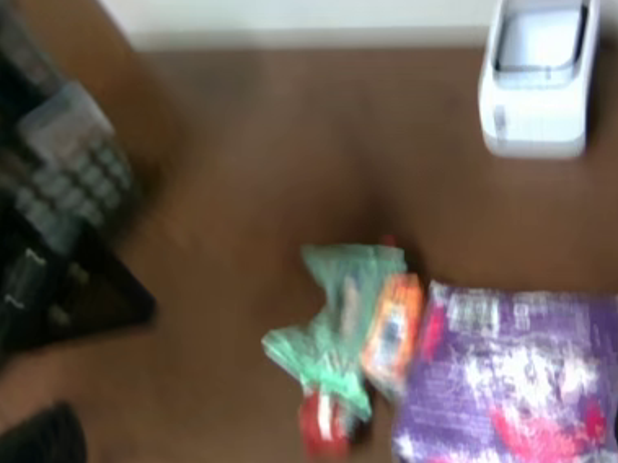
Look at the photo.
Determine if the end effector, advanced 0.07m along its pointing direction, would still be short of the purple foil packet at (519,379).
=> Yes.
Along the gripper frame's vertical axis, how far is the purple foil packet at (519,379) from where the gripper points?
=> 0.127m down.
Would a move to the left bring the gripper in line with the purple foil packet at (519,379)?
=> No.
